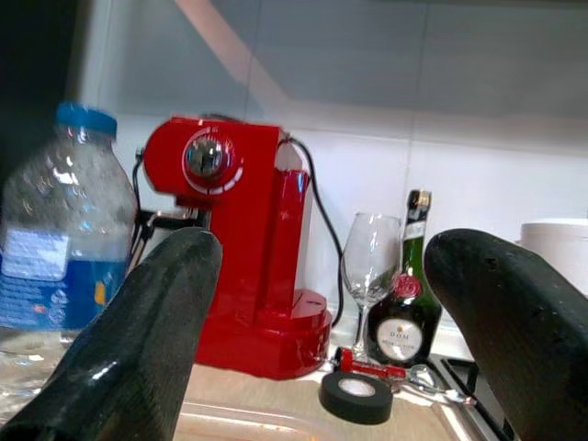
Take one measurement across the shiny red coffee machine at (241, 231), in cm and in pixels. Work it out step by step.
True size ≈ 29.9 cm
Opposite edges: (212, 119), (281, 378)
Size in pixels = √((281 - 212)² + (378 - 119)²) = 268 px
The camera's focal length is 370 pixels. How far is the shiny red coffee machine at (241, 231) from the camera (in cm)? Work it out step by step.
Depth = focal length · true size / size in pixels = 370 · 29.9 / 268 = 41.3 cm
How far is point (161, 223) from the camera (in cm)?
49.3
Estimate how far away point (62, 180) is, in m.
0.182
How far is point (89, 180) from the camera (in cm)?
18.7
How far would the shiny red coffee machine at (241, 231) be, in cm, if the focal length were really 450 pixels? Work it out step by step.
Depth = focal length · true size / size in pixels = 450 · 29.9 / 268 = 50.2 cm
